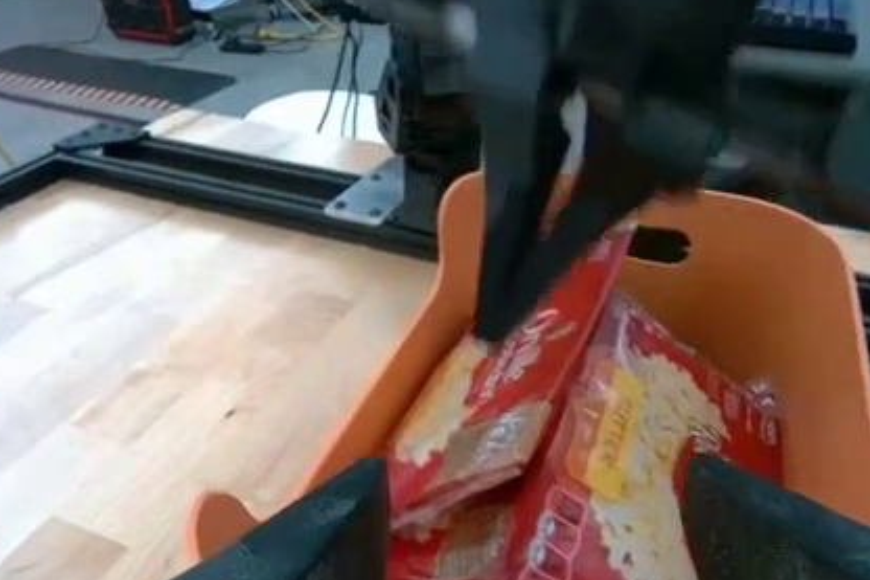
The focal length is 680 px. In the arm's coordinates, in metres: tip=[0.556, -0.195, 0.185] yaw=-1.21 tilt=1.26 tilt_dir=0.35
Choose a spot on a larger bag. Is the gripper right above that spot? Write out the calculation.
Larger bag: at (628, 493)
Spot straight below the gripper: below the picture
Offset right in the picture: about 0.042 m
Offset up in the picture: about 0.075 m
Picture right, in the arm's axes = (cos(yaw), sin(yaw)) = (cos(-1.21), sin(-1.21)) = (0.353, -0.936)
Picture up, in the arm's axes = (-sin(yaw), cos(yaw)) = (0.936, 0.353)
Move = offset right * picture right + offset up * picture up = 0.042 * (0.353, -0.936) + 0.075 * (0.936, 0.353) = (0.085, -0.013) m
Target = tip + move = (0.556, -0.195) + (0.085, -0.013) = (0.641, -0.208) m
Length of the move = sqrt(0.085^2 + (-0.013)^2) = 0.086 m
Lined up (within 0.02 m)? 0.086 >= 0.02, so no
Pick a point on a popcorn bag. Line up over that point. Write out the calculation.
Popcorn bag: at (482, 417)
Spot straight below the gripper: below the picture
Offset right in the picture: about -0.006 m
Offset up in the picture: about 0.098 m
Picture right, in the arm's axes = (cos(yaw), sin(yaw)) = (cos(-1.21), sin(-1.21)) = (0.353, -0.936)
Picture up, in the arm's axes = (-sin(yaw), cos(yaw)) = (0.936, 0.353)
Move = offset right * picture right + offset up * picture up = -0.006 * (0.353, -0.936) + 0.098 * (0.936, 0.353) = (0.090, 0.040) m
Target = tip + move = (0.556, -0.195) + (0.090, 0.040) = (0.646, -0.155) m
Length of the move = sqrt(0.090^2 + 0.040^2) = 0.098 m
Lined up to begin with (within 0.02 m)? 0.098 >= 0.02, so no
